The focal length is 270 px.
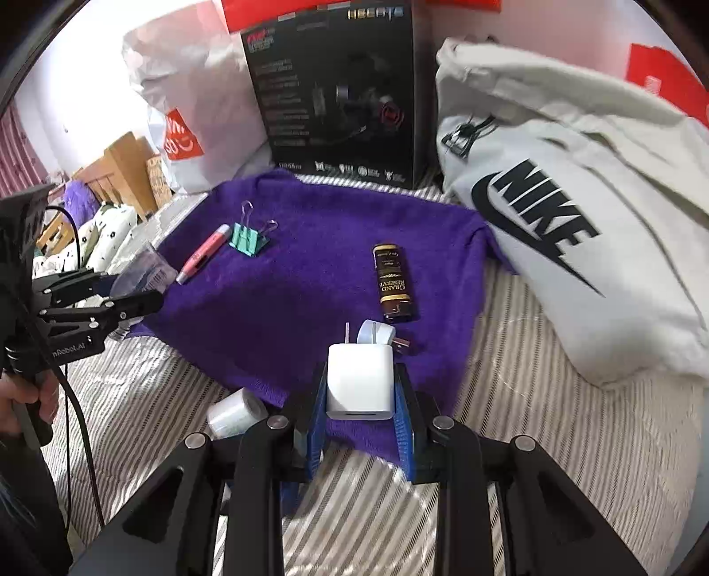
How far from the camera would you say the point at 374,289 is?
22.8 cm

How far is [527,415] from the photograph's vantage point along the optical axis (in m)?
0.16

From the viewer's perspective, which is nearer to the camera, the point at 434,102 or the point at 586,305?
the point at 586,305

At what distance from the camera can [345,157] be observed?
0.31 m

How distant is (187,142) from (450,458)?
16.43 inches

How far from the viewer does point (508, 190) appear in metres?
0.18

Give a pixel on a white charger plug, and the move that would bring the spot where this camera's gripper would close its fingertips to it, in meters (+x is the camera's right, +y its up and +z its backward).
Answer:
[360, 383], offset (-0.001, 0.004, 0.025)

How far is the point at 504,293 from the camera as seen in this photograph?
22.0 cm

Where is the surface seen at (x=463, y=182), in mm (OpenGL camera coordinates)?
(100, 115, -233)

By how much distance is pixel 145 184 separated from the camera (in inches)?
24.56

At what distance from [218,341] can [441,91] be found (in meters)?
0.31

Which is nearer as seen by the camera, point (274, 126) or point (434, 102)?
point (434, 102)

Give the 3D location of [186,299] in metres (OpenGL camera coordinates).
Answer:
(-0.183, 0.001, -0.245)

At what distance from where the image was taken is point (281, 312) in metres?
0.23

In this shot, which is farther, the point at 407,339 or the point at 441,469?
the point at 407,339

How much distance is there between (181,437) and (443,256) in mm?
280

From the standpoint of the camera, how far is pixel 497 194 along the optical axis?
193 millimetres

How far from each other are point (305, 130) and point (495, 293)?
0.958ft
